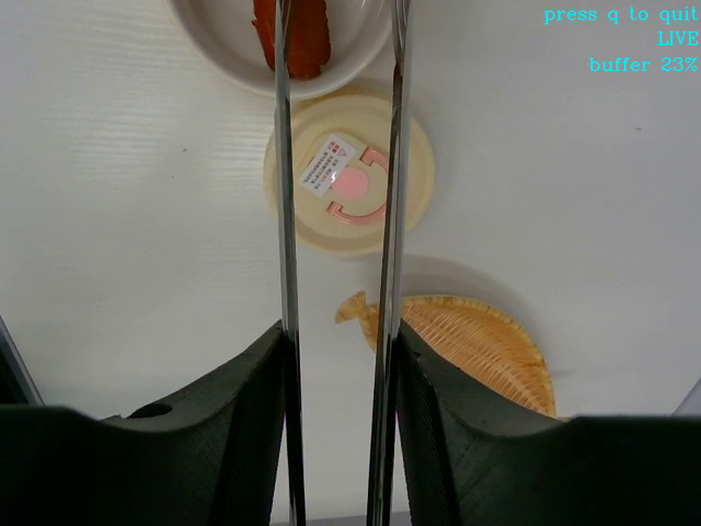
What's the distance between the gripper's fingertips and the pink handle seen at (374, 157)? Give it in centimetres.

16.1

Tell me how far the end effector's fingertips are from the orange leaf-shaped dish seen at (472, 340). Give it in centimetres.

28.1

